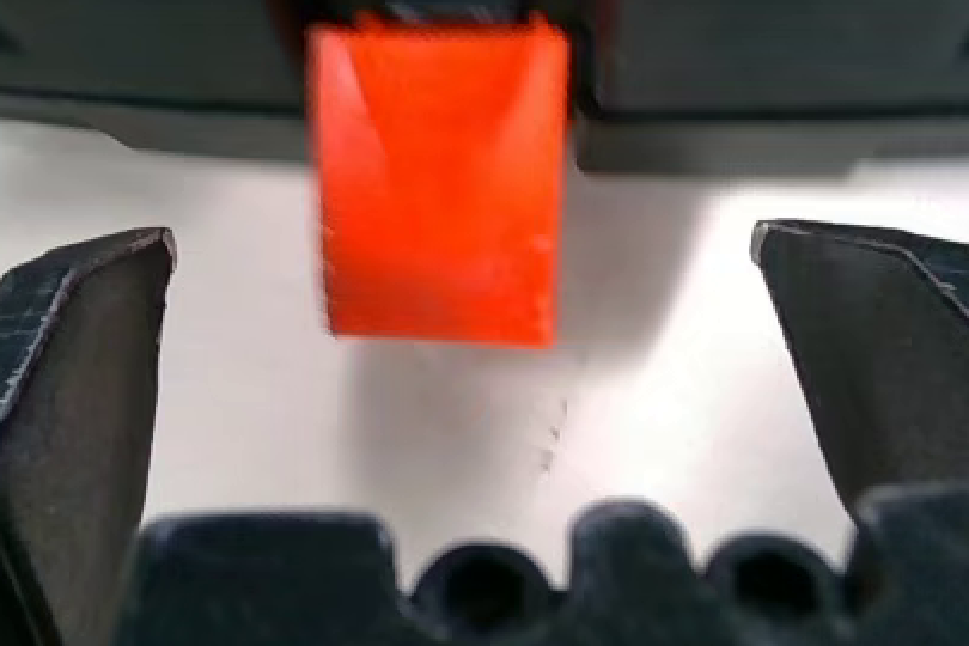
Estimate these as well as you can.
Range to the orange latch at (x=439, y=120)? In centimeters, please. Approx. 10.2 centimeters
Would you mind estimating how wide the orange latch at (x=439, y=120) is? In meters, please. Approx. 0.026 meters
